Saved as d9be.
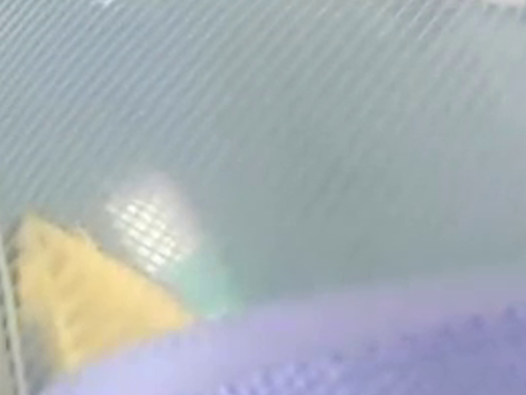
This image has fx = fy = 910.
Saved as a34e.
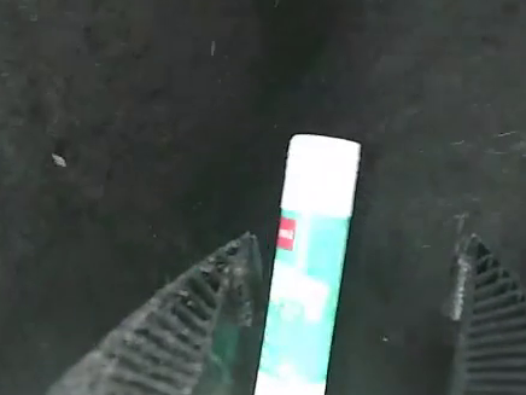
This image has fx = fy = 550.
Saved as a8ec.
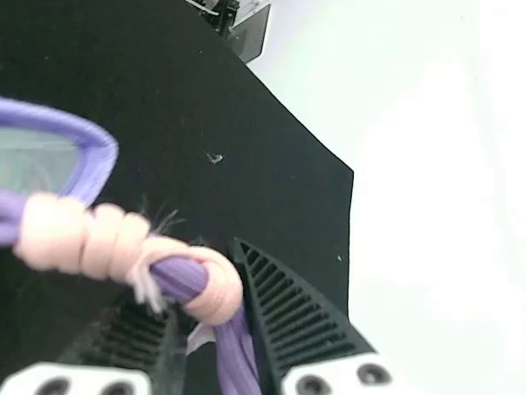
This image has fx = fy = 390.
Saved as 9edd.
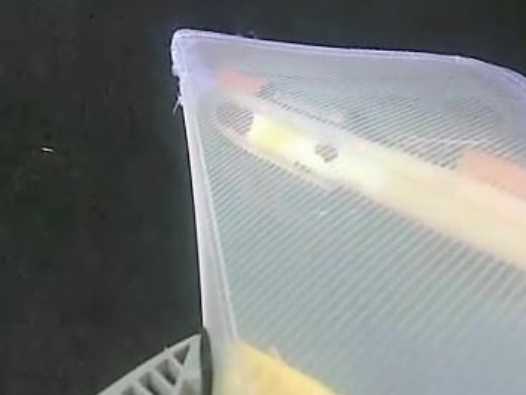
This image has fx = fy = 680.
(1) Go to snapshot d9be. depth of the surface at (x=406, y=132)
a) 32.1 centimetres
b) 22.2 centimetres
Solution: b)
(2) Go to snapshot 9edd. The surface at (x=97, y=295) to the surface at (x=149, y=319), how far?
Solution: 2.2 centimetres.
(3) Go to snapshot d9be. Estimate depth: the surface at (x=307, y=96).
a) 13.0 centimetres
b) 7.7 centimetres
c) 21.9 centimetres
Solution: c)
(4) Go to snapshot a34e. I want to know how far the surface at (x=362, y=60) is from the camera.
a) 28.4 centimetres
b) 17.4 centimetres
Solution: b)
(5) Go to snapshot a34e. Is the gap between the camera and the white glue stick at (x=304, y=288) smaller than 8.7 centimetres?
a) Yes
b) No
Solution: b)
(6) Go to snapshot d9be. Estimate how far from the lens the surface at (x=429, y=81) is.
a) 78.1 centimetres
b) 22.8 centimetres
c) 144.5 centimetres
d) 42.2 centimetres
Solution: b)
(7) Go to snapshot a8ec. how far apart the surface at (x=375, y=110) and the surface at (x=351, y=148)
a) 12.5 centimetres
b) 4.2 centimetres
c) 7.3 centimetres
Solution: c)
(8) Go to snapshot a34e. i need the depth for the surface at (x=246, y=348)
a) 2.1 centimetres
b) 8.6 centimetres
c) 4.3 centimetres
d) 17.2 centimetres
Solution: d)
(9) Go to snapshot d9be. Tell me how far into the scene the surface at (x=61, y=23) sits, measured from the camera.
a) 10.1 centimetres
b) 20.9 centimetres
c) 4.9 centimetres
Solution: b)
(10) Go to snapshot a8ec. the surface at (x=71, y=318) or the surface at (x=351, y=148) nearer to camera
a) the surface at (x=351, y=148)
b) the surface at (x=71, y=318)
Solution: b)
